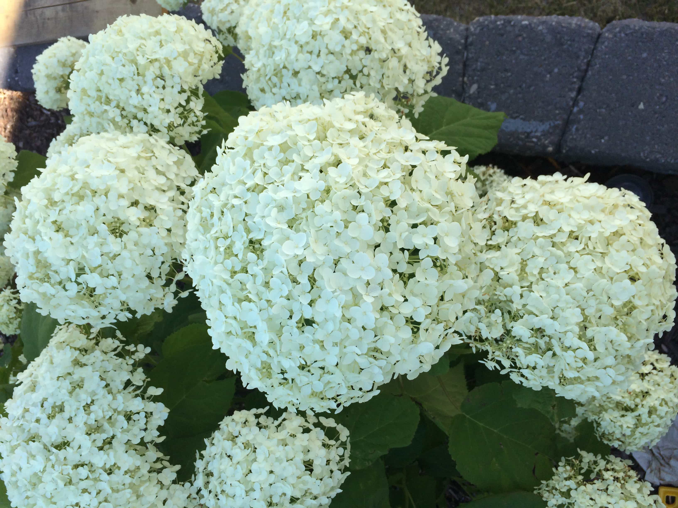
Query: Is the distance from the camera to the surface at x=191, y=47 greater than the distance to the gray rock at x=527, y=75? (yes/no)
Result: no
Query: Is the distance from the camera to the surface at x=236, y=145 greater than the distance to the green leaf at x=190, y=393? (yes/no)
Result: no
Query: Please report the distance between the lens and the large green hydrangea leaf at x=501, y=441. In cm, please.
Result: 63.4 centimetres
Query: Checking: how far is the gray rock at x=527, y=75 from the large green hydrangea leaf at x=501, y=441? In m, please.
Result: 0.580 metres
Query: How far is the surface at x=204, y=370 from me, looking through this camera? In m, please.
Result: 0.656 metres
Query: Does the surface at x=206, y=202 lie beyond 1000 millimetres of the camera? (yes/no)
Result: no
